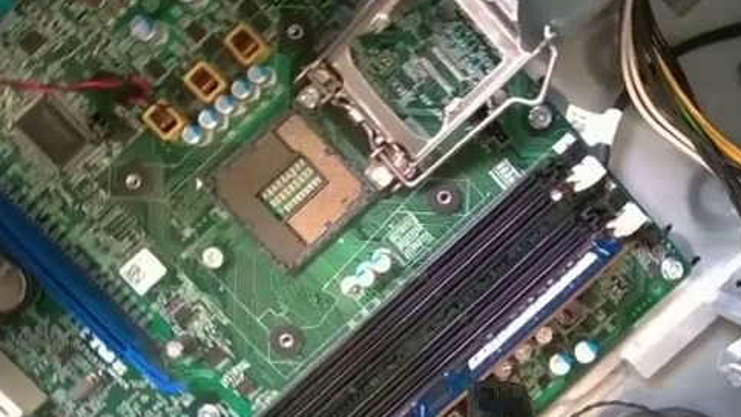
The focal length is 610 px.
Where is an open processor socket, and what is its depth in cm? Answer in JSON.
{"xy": [295, 183], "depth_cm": 20.6}
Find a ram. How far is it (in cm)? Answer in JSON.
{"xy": [554, 296], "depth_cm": 18.7}
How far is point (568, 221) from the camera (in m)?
0.207
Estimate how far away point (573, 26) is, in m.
0.167
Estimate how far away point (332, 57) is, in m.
0.196
